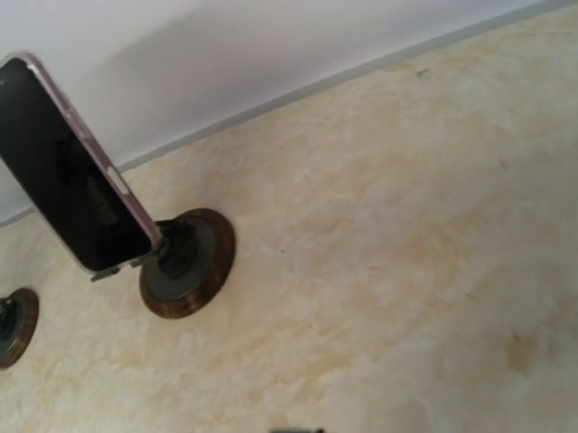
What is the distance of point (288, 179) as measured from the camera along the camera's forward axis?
1.147 ft

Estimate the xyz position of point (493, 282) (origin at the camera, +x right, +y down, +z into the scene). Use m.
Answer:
(0.112, 0.035, 0.233)

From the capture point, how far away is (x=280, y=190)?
0.349 metres

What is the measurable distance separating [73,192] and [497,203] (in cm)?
25.8

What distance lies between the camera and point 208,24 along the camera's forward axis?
35.9cm

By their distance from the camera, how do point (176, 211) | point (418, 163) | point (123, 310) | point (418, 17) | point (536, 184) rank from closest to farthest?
point (536, 184), point (418, 163), point (418, 17), point (123, 310), point (176, 211)

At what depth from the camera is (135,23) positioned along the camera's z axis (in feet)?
1.172

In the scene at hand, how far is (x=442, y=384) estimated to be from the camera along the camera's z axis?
22.1cm

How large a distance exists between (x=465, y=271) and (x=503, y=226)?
34mm

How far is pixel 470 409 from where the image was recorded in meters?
0.208

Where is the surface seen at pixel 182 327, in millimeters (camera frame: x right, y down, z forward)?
(-75, 81, 330)

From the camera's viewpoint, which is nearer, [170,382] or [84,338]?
[170,382]

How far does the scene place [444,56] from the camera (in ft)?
1.090

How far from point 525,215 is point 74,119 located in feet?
0.864

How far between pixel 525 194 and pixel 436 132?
0.258 ft

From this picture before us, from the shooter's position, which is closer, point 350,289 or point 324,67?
point 350,289

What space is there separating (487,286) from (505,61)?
16.9 cm

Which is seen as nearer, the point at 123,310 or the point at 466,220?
the point at 466,220

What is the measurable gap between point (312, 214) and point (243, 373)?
0.117 m

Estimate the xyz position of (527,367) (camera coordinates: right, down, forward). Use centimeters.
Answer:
(11.9, 7.4, 20.3)

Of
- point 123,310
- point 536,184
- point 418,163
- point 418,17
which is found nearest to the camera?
point 536,184

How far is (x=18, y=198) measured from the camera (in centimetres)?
57.8

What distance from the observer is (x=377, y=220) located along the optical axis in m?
0.291
